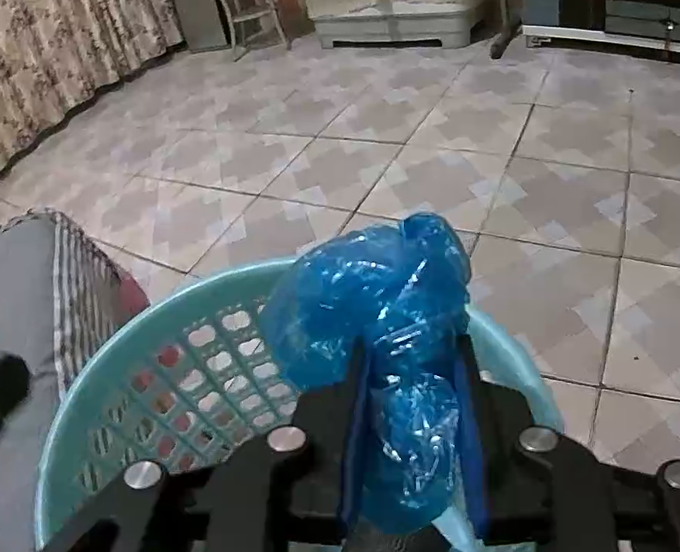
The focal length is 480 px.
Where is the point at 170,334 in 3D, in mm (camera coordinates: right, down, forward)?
(-100, 35, 266)

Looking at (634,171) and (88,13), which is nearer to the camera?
(634,171)

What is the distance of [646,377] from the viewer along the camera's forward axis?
2.110ft

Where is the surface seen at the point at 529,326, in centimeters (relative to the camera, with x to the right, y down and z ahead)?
(32.6, 9.2, 78.0)

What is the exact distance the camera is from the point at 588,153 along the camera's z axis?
3.507ft

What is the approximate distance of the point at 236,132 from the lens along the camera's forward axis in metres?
1.585

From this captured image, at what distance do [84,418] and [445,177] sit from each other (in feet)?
3.401

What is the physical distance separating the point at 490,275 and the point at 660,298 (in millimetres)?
333

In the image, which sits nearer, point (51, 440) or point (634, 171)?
point (51, 440)

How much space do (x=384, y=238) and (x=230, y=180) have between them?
4.281 ft

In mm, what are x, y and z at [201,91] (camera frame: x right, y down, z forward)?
(-659, -825, 2027)

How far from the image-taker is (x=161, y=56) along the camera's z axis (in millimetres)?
2753

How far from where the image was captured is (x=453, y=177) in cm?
112.4

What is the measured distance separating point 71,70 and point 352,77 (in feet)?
5.641

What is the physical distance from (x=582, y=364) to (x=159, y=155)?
1531 millimetres

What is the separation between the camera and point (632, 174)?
0.970 meters

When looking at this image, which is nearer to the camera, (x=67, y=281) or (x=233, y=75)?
(x=67, y=281)

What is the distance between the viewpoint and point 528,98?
1.325 meters

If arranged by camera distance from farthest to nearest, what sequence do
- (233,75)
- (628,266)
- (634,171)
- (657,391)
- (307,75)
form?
(233,75) → (307,75) → (634,171) → (628,266) → (657,391)

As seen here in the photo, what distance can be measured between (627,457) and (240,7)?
2.666 metres

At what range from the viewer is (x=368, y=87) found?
160.8 cm

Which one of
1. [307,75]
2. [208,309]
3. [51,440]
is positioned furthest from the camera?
[307,75]

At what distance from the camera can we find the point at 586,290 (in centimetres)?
79.3
